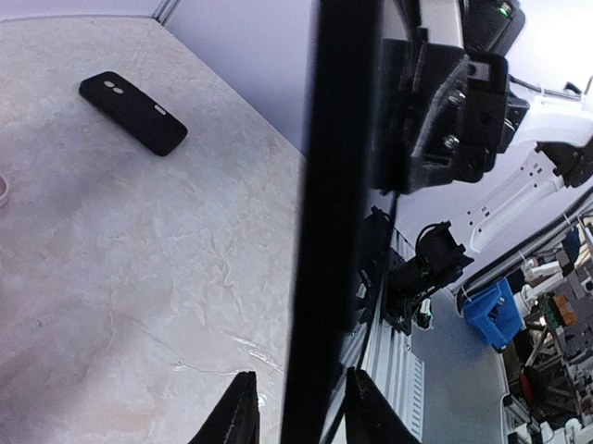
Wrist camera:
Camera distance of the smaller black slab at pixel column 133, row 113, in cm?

35.7 cm

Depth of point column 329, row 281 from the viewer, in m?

0.061 m

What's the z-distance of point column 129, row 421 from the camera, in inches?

7.0 in

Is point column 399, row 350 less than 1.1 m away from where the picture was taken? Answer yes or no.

yes

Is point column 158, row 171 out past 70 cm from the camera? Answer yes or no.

no

